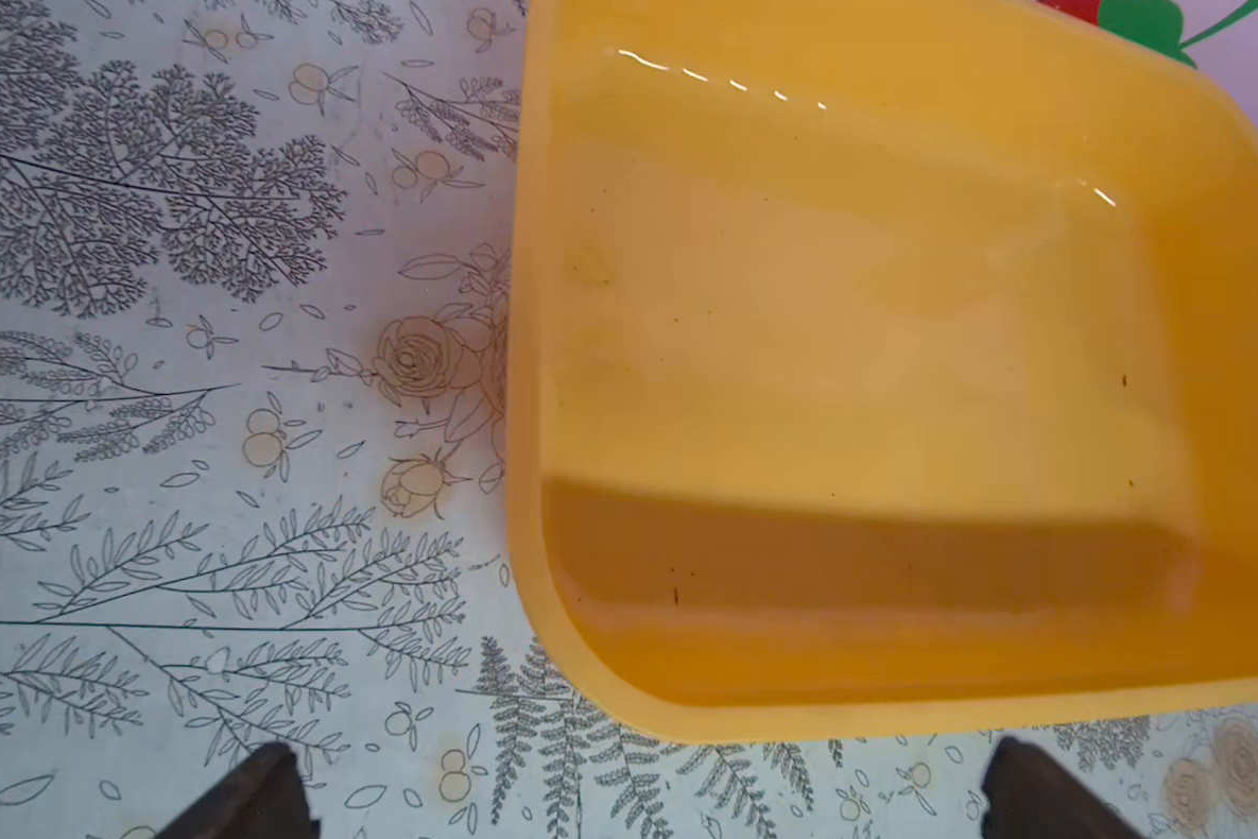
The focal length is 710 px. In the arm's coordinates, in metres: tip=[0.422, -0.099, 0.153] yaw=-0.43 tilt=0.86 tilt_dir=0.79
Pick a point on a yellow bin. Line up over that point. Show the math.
Yellow bin: pixel (927, 443)
Going straight down, the gripper lands at: (492, 678)
Gap right in the image ≈ 0.174 m
Gap up in the image ≈ 0.079 m
Image right, in the arm's axes = (cos(yaw), sin(yaw)) = (cos(-0.43), sin(-0.43)) = (0.909, -0.417)
Image up, in the arm's axes = (-sin(yaw), cos(yaw)) = (0.417, 0.909)
Move = gap right · image right + gap up · image up = 0.174 · (0.909, -0.417) + 0.079 · (0.417, 0.909) = (0.191, -0.001) m
Goal = tip + move = (0.422, -0.099) + (0.191, -0.001) = (0.613, -0.100) m
Distance to move = √(0.191² + (-0.001)²) = 0.191 m
Lined up already (within 0.02 m)? 0.191 ≥ 0.02, so no
